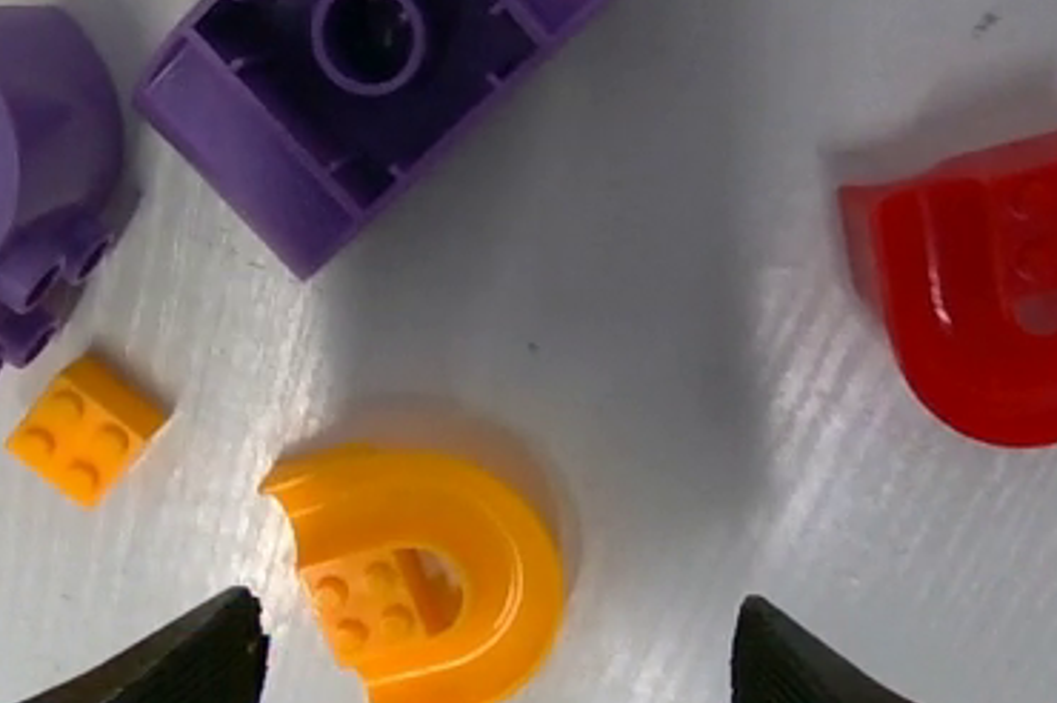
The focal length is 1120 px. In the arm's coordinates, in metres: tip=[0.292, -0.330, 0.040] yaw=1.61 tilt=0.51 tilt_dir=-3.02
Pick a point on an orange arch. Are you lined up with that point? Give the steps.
Orange arch: at (421, 592)
Where the gripper would land: (507, 534)
Offset right in the image ≈ -0.013 m
Offset up in the image ≈ -0.010 m
Image right, in the arm's axes = (cos(yaw), sin(yaw)) = (cos(1.61), sin(1.61)) = (-0.039, 0.999)
Image up, in the arm's axes = (-sin(yaw), cos(yaw)) = (-0.999, -0.039)
Move = offset right * image right + offset up * image up = -0.013 * (-0.039, 0.999) + (-0.010) * (-0.999, -0.039) = (0.010, -0.013) m
Target = tip + move = (0.292, -0.330) + (0.010, -0.013) = (0.302, -0.343) m
Length of the move = sqrt(0.010^2 + (-0.013)^2) = 0.016 m
Lined up (within 0.02 m)? 0.016 < 0.02, so yes
